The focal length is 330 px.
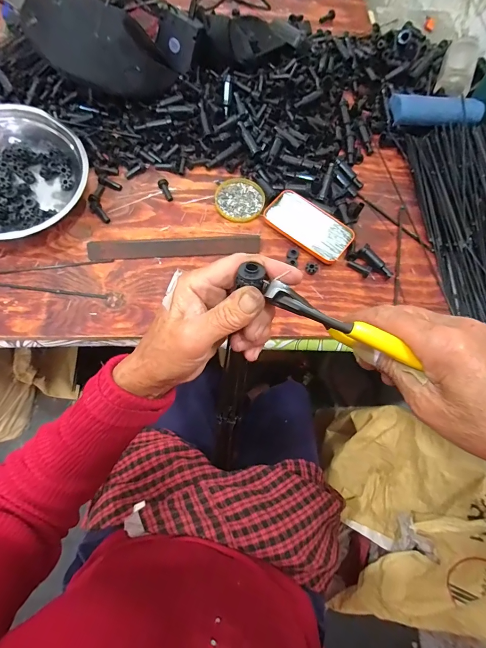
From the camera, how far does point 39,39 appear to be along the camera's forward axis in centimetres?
56.5

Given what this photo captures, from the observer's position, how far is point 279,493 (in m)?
0.510

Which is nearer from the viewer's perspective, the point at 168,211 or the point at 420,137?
the point at 168,211

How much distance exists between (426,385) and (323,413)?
1051 millimetres

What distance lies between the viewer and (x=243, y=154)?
60.9 cm

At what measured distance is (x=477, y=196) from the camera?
1.844ft

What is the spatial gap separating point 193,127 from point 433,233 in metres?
0.471

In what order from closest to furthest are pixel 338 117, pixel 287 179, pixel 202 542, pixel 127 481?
pixel 202 542
pixel 127 481
pixel 287 179
pixel 338 117

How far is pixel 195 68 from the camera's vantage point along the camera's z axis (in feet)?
2.026

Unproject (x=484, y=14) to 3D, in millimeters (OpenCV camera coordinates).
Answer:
(546, -700, 740)

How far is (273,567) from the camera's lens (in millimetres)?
442

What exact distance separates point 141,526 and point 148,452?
0.101 meters

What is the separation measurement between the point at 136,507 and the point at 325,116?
76.7cm

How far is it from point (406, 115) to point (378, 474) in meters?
0.728

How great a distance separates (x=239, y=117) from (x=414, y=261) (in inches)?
15.80

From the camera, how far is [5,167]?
20.95 inches

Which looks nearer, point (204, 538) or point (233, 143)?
point (204, 538)

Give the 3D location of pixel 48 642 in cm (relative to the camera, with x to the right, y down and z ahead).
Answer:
(-11.3, 18.5, 19.0)

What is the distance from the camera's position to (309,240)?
1.800ft

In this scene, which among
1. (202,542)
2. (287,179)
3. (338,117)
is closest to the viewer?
(202,542)

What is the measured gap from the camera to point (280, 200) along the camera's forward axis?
56.2 centimetres

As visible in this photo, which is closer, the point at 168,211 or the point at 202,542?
the point at 202,542

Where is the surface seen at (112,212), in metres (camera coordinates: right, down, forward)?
(-0.217, -0.187, 0.546)
